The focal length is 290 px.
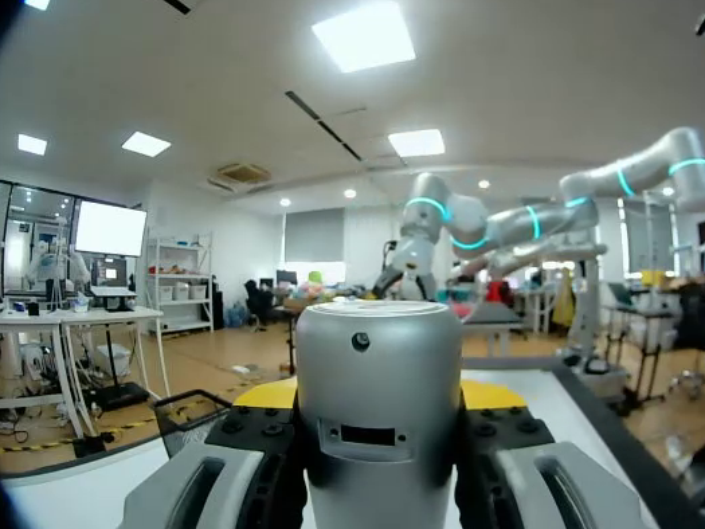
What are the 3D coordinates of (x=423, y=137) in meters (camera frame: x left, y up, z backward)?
(-0.806, 1.493, -3.027)

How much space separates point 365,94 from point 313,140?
1091 millimetres

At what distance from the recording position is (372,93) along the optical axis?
2262 millimetres

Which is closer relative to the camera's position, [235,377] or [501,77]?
[501,77]

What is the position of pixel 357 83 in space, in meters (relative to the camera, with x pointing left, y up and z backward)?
(-0.006, 1.573, -2.128)

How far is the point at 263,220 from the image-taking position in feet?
20.273

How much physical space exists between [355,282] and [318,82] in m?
3.995

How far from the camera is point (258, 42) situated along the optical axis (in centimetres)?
153.8

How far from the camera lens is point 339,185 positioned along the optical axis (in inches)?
180.86

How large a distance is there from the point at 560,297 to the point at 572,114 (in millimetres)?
2597

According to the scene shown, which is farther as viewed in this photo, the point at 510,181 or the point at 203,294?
the point at 203,294

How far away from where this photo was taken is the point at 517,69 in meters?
1.612

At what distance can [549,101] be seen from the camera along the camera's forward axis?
1.895m

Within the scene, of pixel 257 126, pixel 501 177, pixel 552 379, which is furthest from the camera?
pixel 501 177

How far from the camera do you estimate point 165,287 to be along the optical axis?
381.5cm

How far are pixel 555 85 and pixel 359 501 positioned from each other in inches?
113.49

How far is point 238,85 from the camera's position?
2028mm

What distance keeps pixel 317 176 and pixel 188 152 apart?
2.109m

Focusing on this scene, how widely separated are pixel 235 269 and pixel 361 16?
513.7 centimetres

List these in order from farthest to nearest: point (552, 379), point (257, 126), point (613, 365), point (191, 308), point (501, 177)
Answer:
point (191, 308)
point (501, 177)
point (257, 126)
point (613, 365)
point (552, 379)

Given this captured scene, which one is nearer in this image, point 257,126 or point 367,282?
point 257,126

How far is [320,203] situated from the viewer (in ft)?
18.119

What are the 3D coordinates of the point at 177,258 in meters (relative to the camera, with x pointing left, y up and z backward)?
(3.161, 0.093, -4.441)
